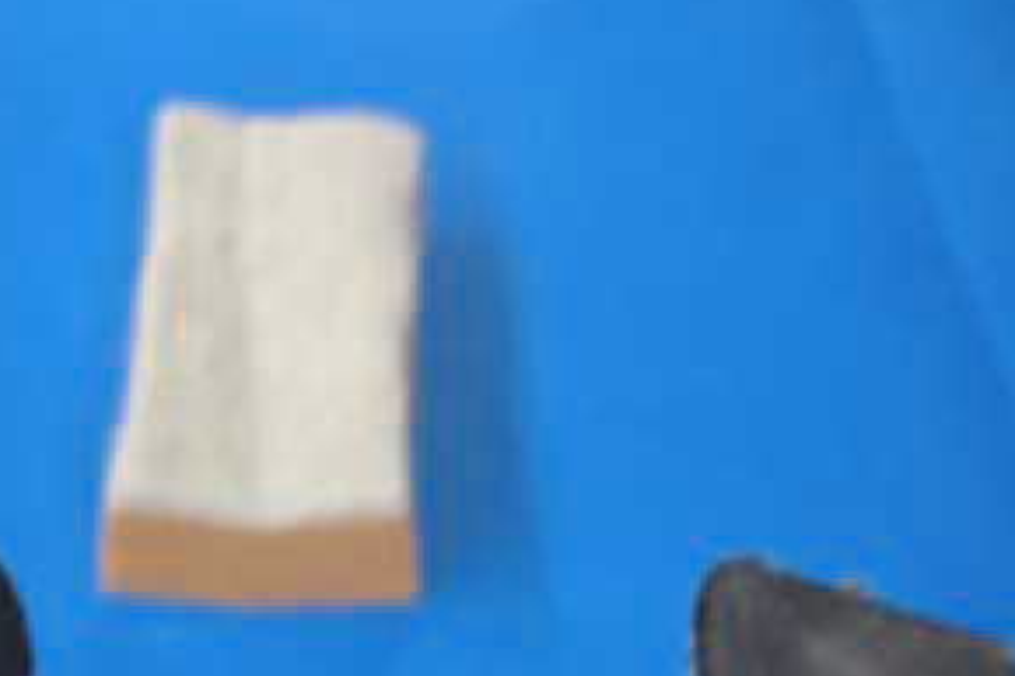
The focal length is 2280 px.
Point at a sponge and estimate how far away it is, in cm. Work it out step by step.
Location: (278, 352)
Edges: (131, 351), (417, 362)
Size in pixels = sqrt((417 - 131)^2 + (362 - 351)^2) = 286 px
True size: about 5.4 cm
Distance = focal length * true size / size in pixels = 2280 * 5.4 / 286 = 43.0 cm
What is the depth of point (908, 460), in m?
0.451
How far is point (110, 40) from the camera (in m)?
0.527
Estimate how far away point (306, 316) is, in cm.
43.9
